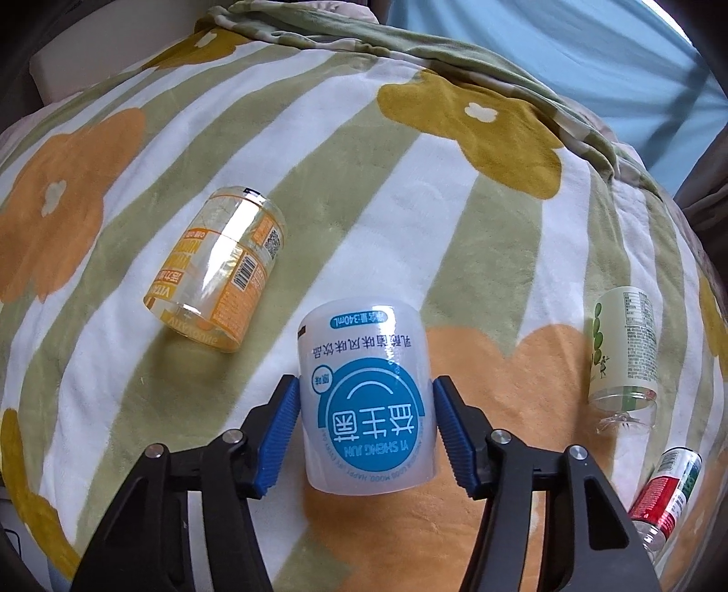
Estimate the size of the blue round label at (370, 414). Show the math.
Physical size ≈ 3.9 cm
Edge pixels: (318, 422), (423, 407)
Size in pixels = √((423 − 318)² + (422 − 407)²) = 106 px
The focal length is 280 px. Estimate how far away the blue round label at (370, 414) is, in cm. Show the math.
Depth = focal length × physical size / size in pixels = 280 × 3.9 / 106 = 10.3 cm
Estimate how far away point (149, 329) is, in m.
0.14
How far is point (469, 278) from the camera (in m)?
0.18
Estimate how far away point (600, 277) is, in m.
0.19
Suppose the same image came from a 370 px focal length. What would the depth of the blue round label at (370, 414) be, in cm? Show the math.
Depth = focal length × physical size / size in pixels = 370 × 3.9 / 106 = 13.6 cm
